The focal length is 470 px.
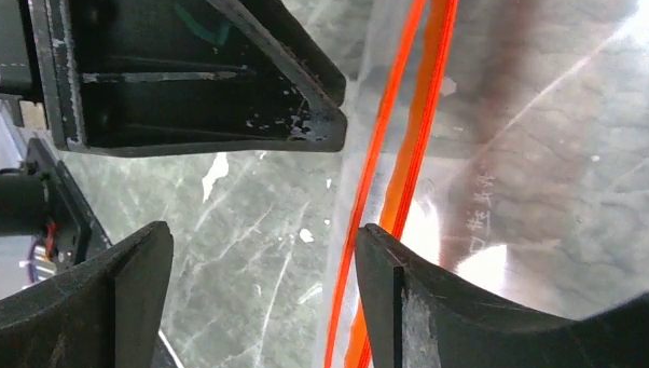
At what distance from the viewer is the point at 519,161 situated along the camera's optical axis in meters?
0.162

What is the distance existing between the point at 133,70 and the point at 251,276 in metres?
0.150

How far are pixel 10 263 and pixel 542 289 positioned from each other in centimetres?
67.0

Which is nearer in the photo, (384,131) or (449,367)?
(449,367)

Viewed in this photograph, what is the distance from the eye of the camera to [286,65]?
0.440 ft

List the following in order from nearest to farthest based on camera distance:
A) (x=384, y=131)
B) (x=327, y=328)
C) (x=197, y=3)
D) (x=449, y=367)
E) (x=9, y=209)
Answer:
(x=449, y=367)
(x=197, y=3)
(x=384, y=131)
(x=327, y=328)
(x=9, y=209)

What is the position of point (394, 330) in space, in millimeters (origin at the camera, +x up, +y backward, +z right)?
(-29, -94, 13)

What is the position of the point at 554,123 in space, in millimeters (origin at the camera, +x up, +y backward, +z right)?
(19, -155, 72)

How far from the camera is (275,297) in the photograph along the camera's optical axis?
0.241 meters

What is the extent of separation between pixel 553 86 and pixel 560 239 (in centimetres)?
4.8

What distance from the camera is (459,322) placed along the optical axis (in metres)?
0.068

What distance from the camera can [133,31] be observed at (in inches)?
4.98

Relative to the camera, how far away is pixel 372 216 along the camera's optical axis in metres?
0.201

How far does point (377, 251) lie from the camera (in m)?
0.111

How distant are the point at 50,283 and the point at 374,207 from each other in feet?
0.439

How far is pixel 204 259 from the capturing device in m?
0.286

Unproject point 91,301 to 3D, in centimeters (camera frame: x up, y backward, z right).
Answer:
(-2.1, -8.1, -4.2)

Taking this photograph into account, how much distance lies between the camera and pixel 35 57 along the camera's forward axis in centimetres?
12.3

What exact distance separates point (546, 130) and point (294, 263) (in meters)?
0.128

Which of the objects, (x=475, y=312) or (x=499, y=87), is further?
(x=499, y=87)

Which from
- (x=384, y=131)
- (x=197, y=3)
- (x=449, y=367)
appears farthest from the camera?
(x=384, y=131)

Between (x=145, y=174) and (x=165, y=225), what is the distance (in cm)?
22.1

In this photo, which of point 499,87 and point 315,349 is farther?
point 315,349
